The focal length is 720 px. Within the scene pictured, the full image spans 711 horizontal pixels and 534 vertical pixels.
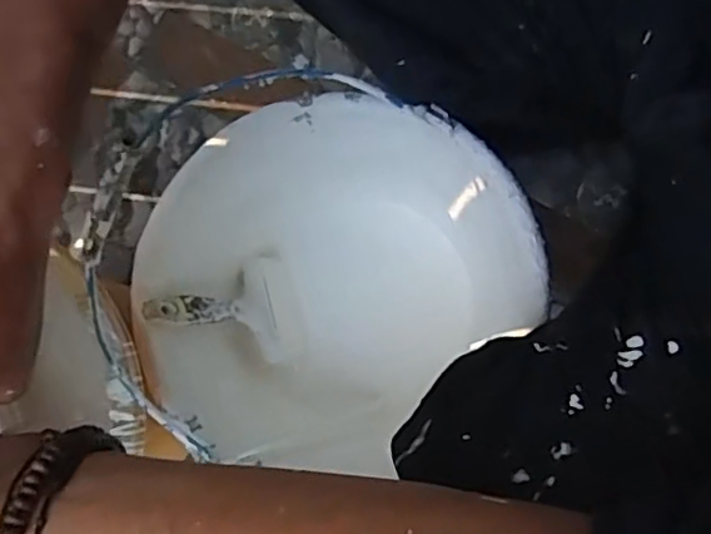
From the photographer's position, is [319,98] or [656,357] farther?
[319,98]

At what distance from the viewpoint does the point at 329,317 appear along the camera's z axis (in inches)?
26.32

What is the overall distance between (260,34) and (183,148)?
145 millimetres

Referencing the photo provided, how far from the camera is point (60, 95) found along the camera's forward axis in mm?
269

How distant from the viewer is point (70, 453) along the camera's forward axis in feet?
0.99

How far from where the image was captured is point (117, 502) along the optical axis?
28.0 cm

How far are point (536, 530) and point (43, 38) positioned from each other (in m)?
0.25

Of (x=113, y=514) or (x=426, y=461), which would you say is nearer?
(x=113, y=514)

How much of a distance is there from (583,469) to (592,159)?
423 mm

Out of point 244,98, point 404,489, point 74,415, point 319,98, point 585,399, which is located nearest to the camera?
point 404,489

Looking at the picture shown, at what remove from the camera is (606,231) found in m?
0.67

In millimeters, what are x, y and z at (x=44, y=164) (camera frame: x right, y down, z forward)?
(-116, -38, 270)

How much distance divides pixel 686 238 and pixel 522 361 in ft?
0.35

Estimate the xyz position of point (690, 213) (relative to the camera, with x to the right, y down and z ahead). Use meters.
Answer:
(0.173, -0.027, 0.373)

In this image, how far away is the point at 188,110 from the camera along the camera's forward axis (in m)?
0.75

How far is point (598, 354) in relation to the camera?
0.36 m

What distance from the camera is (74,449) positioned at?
1.001ft

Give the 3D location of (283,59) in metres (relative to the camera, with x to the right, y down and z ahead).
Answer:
(-0.074, -0.213, 0.742)

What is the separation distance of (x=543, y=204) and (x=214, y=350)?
34.1 cm

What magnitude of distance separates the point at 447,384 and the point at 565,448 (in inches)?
3.19

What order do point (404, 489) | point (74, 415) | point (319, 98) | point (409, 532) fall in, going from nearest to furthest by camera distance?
point (409, 532), point (404, 489), point (319, 98), point (74, 415)

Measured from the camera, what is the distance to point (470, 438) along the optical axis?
35.4cm

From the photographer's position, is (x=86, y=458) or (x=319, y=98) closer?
(x=86, y=458)
